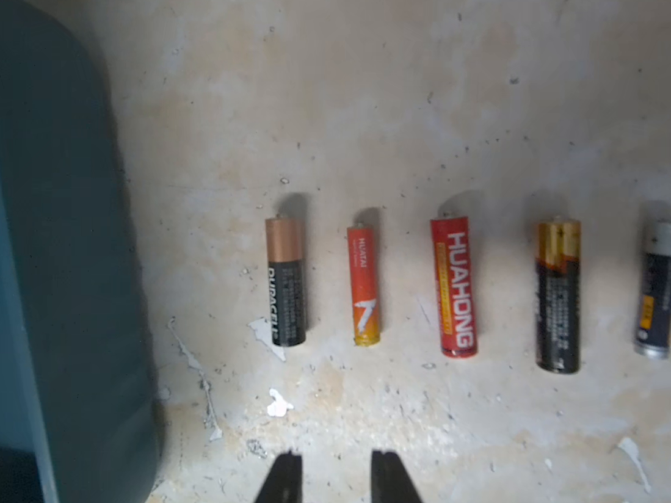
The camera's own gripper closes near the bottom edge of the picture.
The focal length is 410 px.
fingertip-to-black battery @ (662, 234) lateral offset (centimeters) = right by 10.6
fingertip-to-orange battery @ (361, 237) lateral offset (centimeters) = right by 1.1
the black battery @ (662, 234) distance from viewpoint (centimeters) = 13.3
